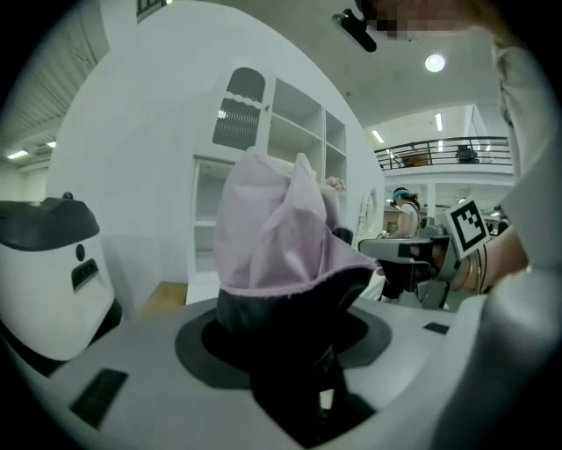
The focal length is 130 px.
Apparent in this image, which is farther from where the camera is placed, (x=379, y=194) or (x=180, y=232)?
(x=379, y=194)

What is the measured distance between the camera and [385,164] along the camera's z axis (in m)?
3.37

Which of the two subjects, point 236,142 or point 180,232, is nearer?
point 236,142

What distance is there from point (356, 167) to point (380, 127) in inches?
170.66

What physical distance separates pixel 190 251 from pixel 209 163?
34.6cm

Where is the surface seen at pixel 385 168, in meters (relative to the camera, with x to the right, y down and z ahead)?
(3.360, -1.834, 3.465)

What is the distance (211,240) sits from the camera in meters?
0.68

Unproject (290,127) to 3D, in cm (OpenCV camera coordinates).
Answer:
(5.0, -54.4, 64.7)

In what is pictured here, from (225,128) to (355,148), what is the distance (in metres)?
1.63

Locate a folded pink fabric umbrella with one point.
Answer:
(281, 229)

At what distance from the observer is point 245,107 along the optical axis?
18.41 inches

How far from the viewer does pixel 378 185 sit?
1.96 m

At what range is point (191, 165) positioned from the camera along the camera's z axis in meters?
0.41

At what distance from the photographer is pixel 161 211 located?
0.54 metres

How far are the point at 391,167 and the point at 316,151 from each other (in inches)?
169.11

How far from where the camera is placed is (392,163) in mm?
3275

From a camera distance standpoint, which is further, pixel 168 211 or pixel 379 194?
pixel 379 194

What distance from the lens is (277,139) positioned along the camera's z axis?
0.77 metres
